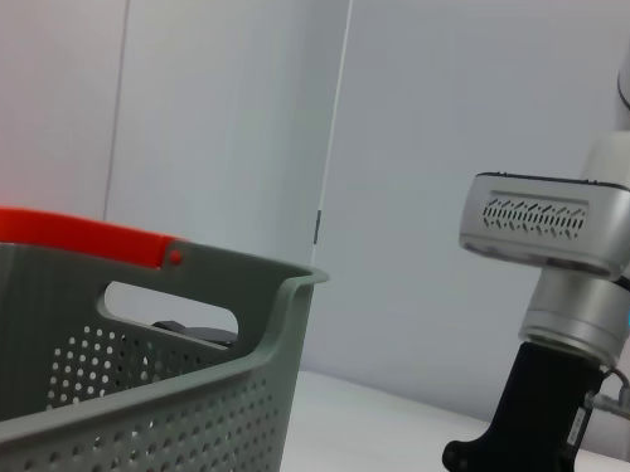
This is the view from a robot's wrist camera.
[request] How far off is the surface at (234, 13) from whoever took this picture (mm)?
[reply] around 733 millimetres
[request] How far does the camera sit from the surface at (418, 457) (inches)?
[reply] around 28.7 inches
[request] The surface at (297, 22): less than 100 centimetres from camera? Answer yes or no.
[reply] yes
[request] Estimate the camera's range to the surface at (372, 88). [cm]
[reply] around 92.9 centimetres
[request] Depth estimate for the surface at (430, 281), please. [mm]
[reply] around 914 millimetres
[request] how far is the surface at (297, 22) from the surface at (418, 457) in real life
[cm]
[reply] around 46.9 centimetres
